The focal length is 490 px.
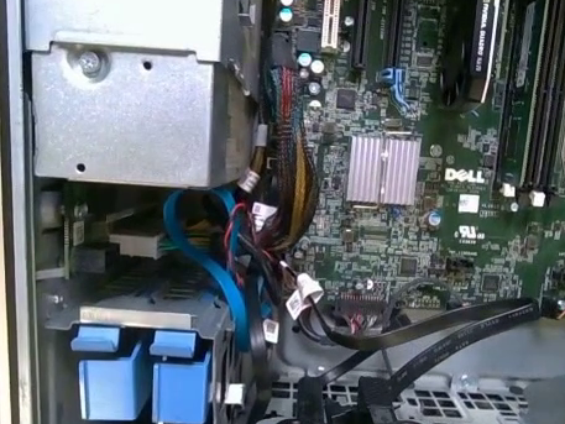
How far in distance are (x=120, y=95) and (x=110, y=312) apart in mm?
83

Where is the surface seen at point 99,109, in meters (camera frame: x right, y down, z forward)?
(-0.063, -0.035, 0.174)

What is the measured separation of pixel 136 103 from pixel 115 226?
0.287ft

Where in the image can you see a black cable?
[449,334]

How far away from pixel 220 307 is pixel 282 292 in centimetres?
4.5

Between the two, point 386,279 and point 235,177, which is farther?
point 386,279

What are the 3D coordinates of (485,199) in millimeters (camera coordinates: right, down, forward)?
(134, -8, 318)

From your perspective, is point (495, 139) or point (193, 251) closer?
point (193, 251)

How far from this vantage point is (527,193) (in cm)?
30.1

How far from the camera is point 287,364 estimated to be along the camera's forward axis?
0.35 metres

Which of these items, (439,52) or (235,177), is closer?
(235,177)

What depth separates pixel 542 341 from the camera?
0.34 meters

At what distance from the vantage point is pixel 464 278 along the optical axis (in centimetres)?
32.5

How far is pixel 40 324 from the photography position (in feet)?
0.62

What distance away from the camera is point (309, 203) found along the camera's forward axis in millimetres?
251

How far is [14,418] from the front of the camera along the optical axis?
0.607 ft

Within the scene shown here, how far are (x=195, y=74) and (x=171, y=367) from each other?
11.2 centimetres

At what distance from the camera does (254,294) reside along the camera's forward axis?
0.804 feet
